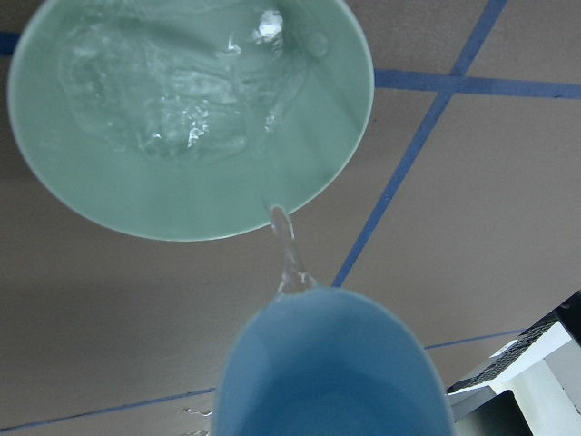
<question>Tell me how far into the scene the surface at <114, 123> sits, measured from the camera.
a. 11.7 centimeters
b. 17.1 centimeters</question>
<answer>b</answer>
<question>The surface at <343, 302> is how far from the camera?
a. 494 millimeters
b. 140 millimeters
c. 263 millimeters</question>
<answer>b</answer>
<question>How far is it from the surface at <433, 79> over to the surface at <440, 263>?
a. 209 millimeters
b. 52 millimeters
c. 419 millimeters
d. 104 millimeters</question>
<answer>a</answer>
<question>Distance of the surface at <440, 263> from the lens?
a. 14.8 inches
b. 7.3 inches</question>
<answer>a</answer>
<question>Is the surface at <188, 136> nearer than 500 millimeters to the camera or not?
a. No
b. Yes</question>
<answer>b</answer>
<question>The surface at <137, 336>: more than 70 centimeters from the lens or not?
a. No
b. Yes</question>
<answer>a</answer>
